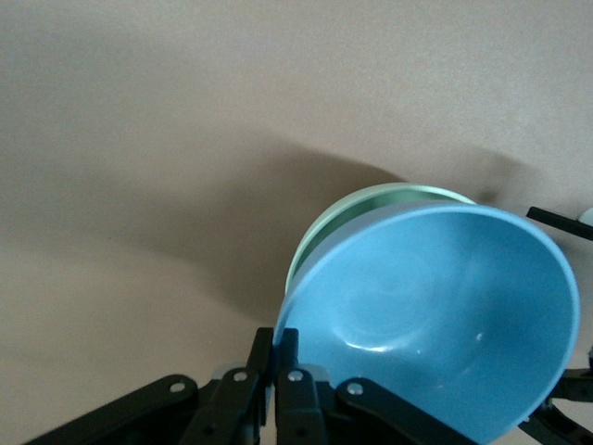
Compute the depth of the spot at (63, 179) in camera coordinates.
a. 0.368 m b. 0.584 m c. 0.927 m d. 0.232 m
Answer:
d. 0.232 m
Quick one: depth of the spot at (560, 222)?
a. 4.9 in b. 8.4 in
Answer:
b. 8.4 in
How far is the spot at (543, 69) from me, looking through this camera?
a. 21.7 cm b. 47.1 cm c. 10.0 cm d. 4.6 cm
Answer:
a. 21.7 cm
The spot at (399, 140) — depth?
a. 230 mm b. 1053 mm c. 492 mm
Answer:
a. 230 mm
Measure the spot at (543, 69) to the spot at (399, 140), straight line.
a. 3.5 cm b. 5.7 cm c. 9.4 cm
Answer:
c. 9.4 cm
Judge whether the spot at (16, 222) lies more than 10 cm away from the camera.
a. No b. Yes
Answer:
b. Yes
